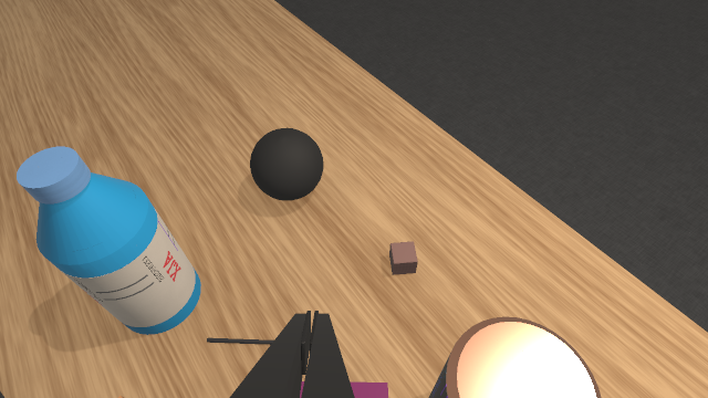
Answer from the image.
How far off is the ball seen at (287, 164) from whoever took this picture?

351 mm.

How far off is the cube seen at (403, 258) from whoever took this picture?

336 mm.

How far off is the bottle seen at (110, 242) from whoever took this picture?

239 mm.

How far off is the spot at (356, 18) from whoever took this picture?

2272 mm.

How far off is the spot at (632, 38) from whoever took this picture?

2097 mm.

